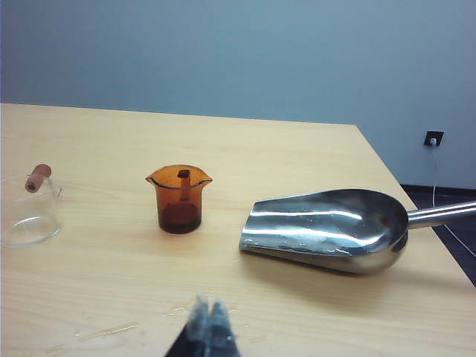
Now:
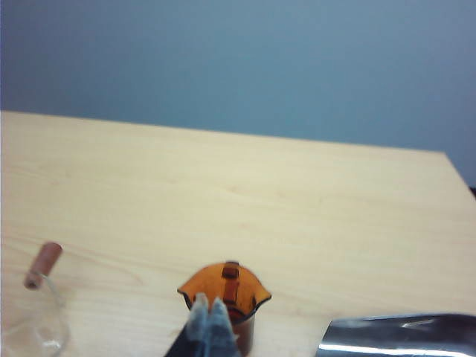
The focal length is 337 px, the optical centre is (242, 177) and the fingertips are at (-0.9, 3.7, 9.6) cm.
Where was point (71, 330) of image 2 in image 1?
[62, 222]
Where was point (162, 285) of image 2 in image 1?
[131, 198]
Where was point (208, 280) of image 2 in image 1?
[168, 177]
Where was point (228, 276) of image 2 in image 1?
[183, 175]
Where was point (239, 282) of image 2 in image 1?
[191, 178]
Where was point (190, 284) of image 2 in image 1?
[155, 175]
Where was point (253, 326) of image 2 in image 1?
[201, 201]
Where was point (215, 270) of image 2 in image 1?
[173, 170]
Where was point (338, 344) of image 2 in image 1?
[261, 212]
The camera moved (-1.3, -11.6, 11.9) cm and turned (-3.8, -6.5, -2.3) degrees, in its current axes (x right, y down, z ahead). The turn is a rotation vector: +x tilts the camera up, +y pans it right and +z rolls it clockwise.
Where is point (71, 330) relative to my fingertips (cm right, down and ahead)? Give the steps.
Same point in image 1: (62, 222)
Lens distortion: small
Without the rotation = (62, 222) rotated by (3.8, 6.5, 2.3) degrees = (108, 192)
Parallax in y = 192 - 330 = -138 px
Pixels from centre = 192 - 177 = 15 px
Depth = (focal length * move down - pixels from centre * move ahead) / parallax = (337 * (-11.6) - 15 * 11.9) / (-138) = (-3909.2 - 178.5) / (-138) = -4087.7 / (-138) = 29.6 cm
Right of the camera = (x - centre x) * depth / focal length = (71 - 242) * 29.6 / 337 = -15.0 cm
Down from the camera = (y - centre y) * depth / focal length = (330 - 177) * 29.6 / 337 = 13.4 cm
Offset = (right, down, depth) - fingertips = (-15.0, 13.4, 29.6) - (-0.9, 3.7, 9.6) = (-14.1, 9.7, 20.0) cm
Is that point where the fingertips would close? no
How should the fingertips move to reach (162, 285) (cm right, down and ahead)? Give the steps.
Same point in image 1: (131, 198)
Lens distortion: small
Without the rotation = (131, 198) rotated by (3.8, 6.5, 2.3) degrees = (172, 172)
Parallax in y = 172 - 285 = -113 px
Pixels from centre = 172 - 177 = -5 px
Depth = (focal length * move down - pixels from centre * move ahead) / parallax = (337 * (-11.6) - (-5) * 11.9) / (-113) = (-3909.2 - (-59.5)) / (-113) = -3849.7 / (-113) = 34.1 cm
Right of the camera ≈ -8.0 cm
Down from the camera ≈ 10.8 cm
Offset = (right, down, depth) - fingertips = (-8.0, 10.8, 34.1) - (-0.9, 3.7, 9.6) = (-7.1, 7.1, 24.5) cm
Is that point where the fingertips would close? no
